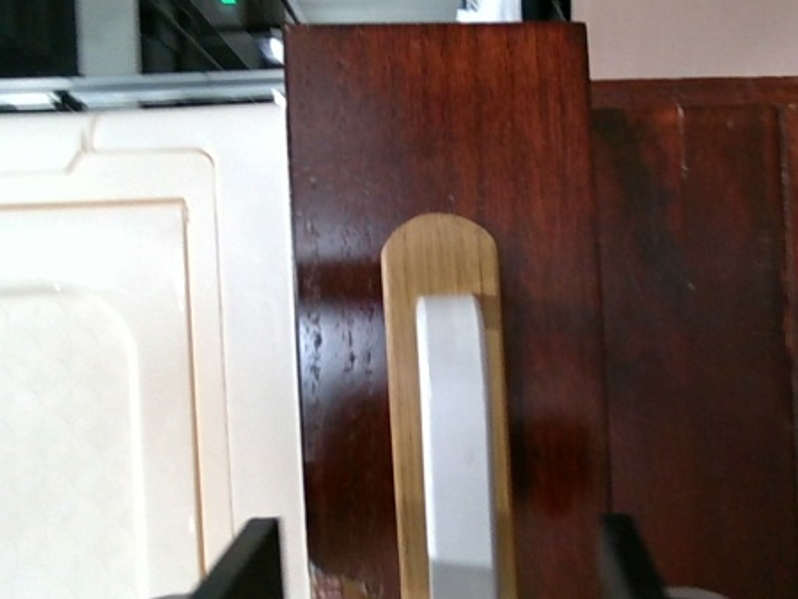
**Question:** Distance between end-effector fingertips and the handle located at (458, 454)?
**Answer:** Something like 20 millimeters.

